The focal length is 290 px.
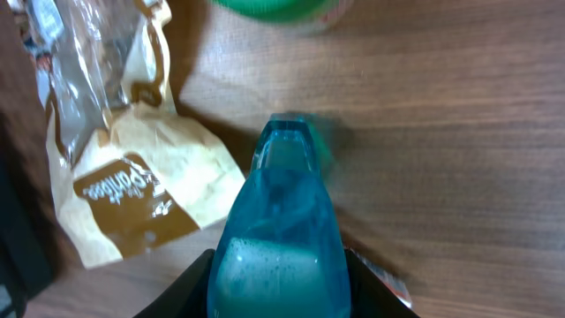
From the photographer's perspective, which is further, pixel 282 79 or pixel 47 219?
pixel 47 219

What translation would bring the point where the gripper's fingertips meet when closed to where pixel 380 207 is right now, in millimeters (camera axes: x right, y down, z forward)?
(67, -2, 96)

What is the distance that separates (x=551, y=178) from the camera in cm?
16.0

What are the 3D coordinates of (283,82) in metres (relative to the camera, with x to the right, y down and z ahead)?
(0.003, -0.048, 0.183)

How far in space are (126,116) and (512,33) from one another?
0.219m

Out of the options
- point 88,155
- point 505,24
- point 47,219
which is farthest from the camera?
point 47,219

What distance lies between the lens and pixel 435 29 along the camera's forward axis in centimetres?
15.3

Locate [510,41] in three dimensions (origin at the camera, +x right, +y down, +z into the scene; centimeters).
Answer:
(11.9, -6.0, 14.6)

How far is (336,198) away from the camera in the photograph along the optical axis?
198 mm

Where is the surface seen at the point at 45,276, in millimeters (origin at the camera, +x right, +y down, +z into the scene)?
(-252, 127, 305)

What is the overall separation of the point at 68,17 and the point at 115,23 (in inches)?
1.16

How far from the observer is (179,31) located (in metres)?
0.191

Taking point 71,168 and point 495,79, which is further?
point 71,168

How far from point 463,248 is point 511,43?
124 mm

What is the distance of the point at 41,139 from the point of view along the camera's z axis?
0.841ft

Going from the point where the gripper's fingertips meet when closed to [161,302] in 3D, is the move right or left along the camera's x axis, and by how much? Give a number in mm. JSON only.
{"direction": "left", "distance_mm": 25}

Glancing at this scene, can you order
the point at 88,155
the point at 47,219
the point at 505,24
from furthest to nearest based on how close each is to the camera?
the point at 47,219, the point at 88,155, the point at 505,24

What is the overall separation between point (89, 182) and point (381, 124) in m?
0.197

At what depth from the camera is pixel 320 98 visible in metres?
0.180

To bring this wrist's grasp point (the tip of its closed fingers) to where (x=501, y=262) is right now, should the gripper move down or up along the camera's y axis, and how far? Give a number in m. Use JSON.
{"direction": "down", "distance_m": 0.032}

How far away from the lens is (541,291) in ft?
0.592

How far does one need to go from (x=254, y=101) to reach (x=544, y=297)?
0.736ft

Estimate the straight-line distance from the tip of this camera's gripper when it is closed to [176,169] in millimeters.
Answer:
104

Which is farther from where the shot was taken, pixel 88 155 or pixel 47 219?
pixel 47 219

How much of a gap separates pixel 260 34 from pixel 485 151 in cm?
15.1

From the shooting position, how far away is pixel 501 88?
0.502ft

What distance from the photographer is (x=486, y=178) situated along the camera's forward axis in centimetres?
16.9
